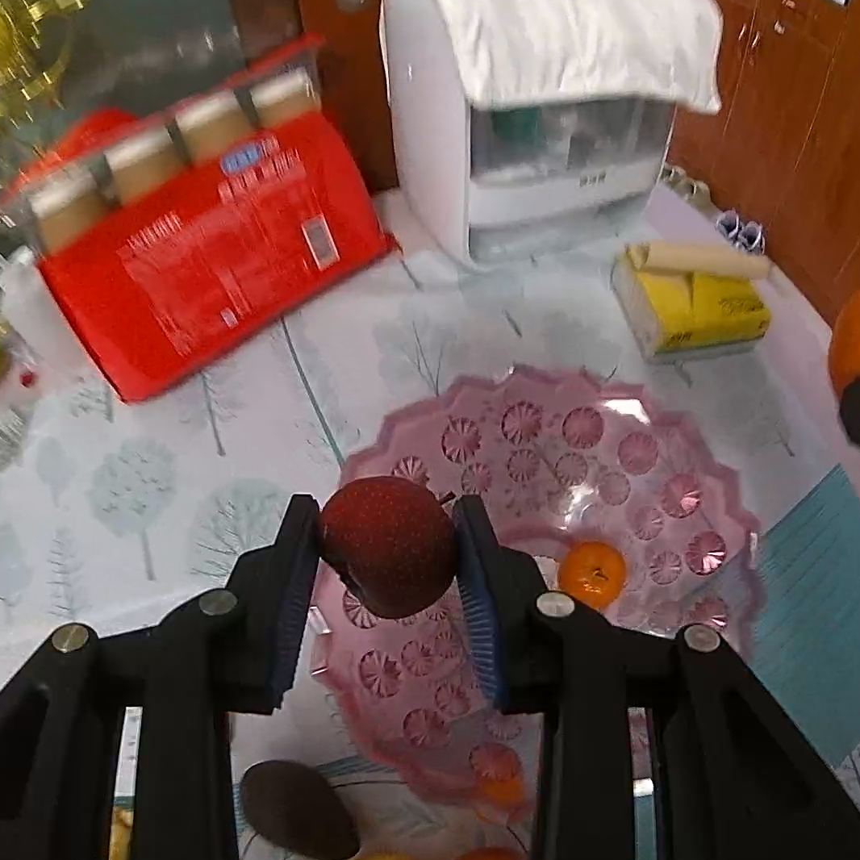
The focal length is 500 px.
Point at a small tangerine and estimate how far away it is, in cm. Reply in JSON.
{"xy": [591, 573], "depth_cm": 26.5}
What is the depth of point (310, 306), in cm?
46.0
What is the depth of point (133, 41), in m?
0.350
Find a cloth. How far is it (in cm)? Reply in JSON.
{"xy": [549, 98], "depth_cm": 28.1}
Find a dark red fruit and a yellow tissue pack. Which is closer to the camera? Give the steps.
Dark red fruit: pixel (388, 546), depth ≈ 10.2 cm
Yellow tissue pack: pixel (693, 305), depth ≈ 35.1 cm
Depths: 10.2 < 35.1
Closer: dark red fruit
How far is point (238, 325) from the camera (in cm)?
40.7
